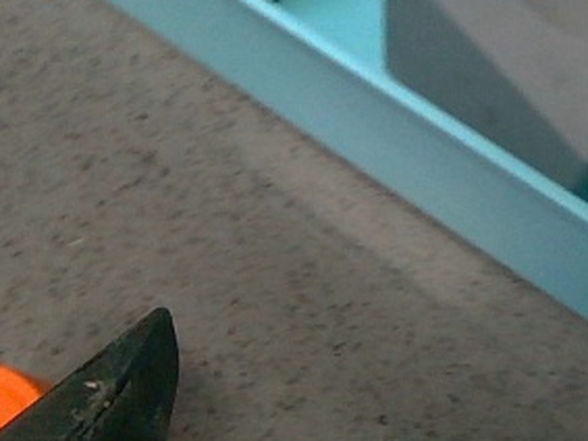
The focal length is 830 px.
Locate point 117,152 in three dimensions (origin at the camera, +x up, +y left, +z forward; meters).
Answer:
(0.025, 0.062, 0.311)

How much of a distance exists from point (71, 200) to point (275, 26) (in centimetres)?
12.8

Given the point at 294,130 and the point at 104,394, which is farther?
the point at 294,130

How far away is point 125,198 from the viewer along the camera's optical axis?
305 millimetres

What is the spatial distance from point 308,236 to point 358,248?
0.059 ft

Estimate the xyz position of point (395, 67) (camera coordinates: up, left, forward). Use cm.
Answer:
(5.4, -3.6, 28.7)

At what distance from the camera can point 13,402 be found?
207mm

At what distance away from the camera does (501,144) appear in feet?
0.81

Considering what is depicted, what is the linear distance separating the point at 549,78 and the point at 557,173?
27 mm

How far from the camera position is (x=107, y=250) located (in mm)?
300

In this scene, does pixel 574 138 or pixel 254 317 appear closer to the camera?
pixel 574 138

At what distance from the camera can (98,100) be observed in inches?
12.53

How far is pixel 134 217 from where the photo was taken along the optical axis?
302 mm

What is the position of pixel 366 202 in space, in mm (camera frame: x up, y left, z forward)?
(6, -26, 295)

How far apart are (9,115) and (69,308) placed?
0.256 feet

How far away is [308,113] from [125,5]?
0.294ft

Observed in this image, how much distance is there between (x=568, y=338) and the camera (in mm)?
273

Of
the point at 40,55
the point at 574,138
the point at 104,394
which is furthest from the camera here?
the point at 40,55

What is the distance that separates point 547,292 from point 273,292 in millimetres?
93

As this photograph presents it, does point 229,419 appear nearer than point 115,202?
Yes

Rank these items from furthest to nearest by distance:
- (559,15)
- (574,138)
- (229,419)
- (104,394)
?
(229,419) > (559,15) > (574,138) > (104,394)

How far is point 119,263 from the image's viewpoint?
29.8 cm

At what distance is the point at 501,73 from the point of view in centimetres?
21.8
